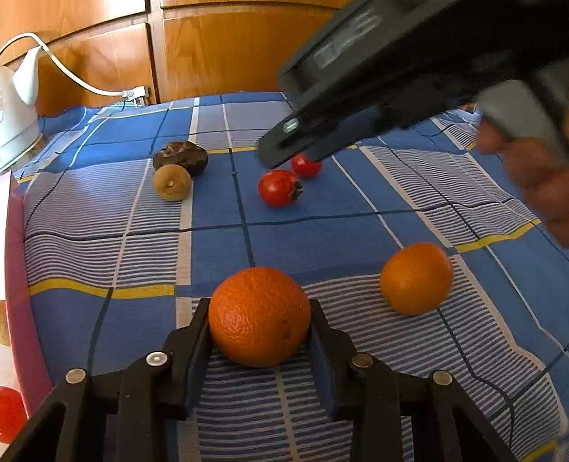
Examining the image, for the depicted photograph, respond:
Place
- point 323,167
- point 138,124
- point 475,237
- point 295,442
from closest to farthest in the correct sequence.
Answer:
point 295,442 → point 475,237 → point 323,167 → point 138,124

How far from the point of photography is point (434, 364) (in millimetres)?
106

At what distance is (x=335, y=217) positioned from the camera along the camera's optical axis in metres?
0.185

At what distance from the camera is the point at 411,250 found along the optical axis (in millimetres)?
124

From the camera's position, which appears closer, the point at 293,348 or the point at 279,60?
the point at 293,348

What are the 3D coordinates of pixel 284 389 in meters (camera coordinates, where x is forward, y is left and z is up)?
(0.096, -0.001, -0.062)

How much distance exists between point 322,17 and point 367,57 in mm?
463

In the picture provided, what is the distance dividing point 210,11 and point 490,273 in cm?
49.0

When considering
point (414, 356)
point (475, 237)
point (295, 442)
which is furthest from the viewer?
point (475, 237)

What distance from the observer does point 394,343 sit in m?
0.115

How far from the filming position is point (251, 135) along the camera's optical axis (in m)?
0.278

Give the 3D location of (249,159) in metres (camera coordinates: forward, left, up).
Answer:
(0.238, 0.031, 0.064)

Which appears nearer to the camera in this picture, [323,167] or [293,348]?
[293,348]

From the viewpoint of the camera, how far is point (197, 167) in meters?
0.202

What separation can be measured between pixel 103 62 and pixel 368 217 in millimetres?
464

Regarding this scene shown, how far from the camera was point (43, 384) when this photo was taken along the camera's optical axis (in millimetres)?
66

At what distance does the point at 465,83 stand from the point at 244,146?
0.216 m

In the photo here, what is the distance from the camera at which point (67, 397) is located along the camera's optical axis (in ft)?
0.150

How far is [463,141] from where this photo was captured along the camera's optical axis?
0.314m

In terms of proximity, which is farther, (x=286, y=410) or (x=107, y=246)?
(x=107, y=246)

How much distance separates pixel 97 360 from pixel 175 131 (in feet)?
0.847

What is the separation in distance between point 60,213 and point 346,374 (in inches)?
8.45

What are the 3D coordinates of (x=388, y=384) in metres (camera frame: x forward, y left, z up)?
(0.064, -0.030, -0.042)
